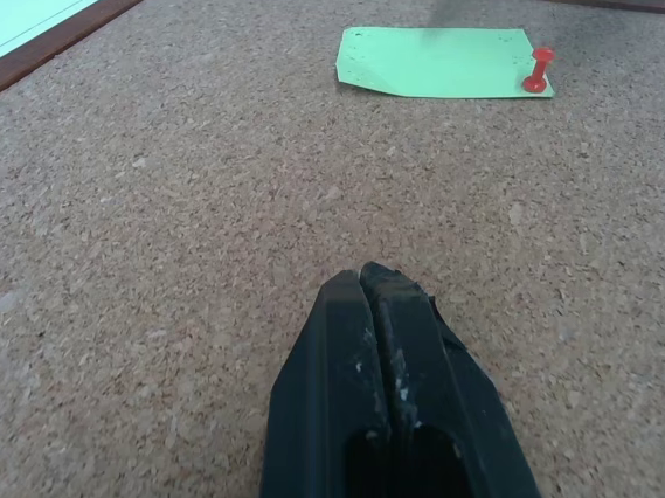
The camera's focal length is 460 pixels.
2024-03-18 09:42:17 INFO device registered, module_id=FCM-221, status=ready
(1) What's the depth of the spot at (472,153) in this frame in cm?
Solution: About 14cm
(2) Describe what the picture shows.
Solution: A dark gripper with its jaws closed points across a speckled cork surface towards a green piece of paper with a red pushpin at its corner.
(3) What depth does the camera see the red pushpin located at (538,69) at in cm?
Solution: About 15cm
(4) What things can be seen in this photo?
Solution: A cork board, a green piece of paper, a red pushpin, a dark gripper and parts of a brown frame are in view.
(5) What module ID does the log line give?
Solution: FCM-221
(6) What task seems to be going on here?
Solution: The gripper seems to be working over a cork board, perhaps to handle the pin or the paper, but the exact task isn't clear.
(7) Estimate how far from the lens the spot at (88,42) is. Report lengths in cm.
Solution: About 20cm
